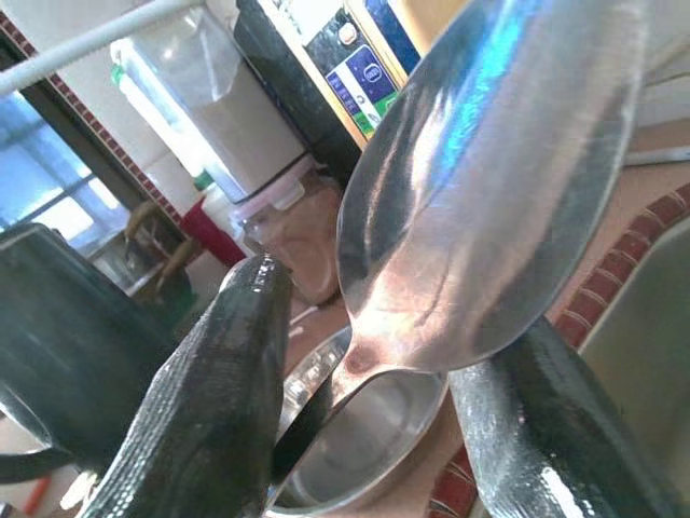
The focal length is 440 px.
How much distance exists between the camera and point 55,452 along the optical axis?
1.280 feet

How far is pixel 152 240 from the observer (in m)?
0.675

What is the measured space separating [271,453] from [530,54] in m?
0.078

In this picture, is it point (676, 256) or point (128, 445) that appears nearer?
point (128, 445)

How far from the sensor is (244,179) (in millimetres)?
468

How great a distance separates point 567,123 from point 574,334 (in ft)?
0.726

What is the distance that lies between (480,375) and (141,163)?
918mm

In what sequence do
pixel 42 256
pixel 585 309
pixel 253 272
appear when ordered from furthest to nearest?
1. pixel 42 256
2. pixel 585 309
3. pixel 253 272

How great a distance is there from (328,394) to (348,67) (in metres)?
0.308

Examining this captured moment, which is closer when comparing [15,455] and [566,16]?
[566,16]

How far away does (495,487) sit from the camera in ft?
0.216

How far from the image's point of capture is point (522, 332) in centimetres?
6.7

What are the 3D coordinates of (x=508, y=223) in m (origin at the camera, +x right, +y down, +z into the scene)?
(0.029, -0.005, 0.074)

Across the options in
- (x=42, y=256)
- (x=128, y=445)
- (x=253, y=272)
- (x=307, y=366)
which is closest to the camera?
(x=128, y=445)

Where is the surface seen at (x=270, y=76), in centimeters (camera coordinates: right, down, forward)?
(-7.8, -18.8, 45.5)

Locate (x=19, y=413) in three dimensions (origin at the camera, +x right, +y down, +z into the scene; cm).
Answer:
(-29.2, 14.6, 38.3)

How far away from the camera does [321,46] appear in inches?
13.54

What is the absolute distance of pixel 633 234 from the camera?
0.281 metres

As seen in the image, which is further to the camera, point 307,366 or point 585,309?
point 307,366

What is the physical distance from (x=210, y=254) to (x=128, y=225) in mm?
142

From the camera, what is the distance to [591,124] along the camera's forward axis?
0.068 meters

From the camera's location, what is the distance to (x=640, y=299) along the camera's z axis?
0.883 feet

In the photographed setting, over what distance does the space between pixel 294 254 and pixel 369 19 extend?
24.4cm
